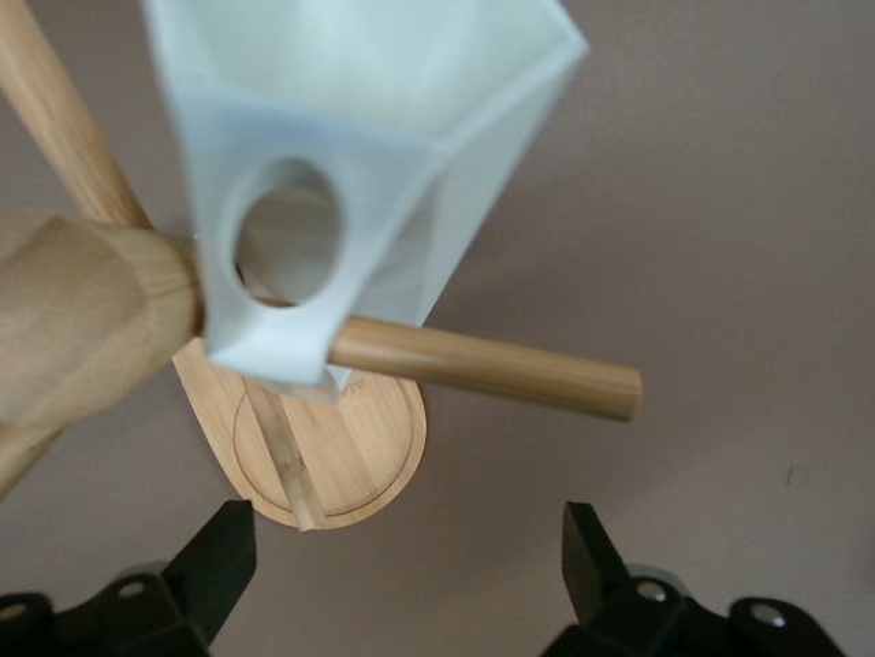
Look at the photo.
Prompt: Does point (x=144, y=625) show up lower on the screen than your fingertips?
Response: yes

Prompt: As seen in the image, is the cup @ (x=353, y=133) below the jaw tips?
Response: no

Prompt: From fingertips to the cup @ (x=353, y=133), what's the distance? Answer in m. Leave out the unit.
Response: 0.123

